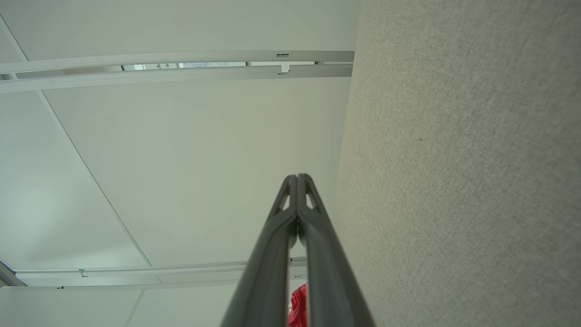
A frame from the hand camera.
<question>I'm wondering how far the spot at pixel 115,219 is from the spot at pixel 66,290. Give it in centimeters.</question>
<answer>49.3 cm</answer>
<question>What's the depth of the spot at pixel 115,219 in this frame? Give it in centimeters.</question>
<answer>94.1 cm</answer>
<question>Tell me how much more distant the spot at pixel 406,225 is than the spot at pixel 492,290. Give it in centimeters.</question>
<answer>8.8 cm</answer>
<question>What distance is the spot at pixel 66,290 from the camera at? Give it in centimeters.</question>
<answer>100.5 cm</answer>
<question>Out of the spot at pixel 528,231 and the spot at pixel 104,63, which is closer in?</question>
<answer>the spot at pixel 528,231</answer>
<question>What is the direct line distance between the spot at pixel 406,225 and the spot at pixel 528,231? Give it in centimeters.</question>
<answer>11.6 cm</answer>
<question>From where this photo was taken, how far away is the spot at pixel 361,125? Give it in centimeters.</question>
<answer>34.6 cm</answer>
